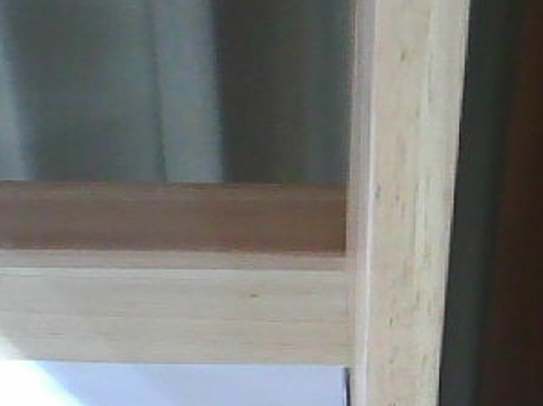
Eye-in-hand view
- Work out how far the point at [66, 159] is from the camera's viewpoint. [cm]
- around 65.7cm
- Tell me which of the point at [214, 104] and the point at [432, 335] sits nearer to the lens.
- the point at [432, 335]
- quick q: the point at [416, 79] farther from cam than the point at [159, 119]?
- no
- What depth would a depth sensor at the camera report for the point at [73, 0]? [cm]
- around 60.6cm
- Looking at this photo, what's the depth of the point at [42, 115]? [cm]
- around 64.3cm
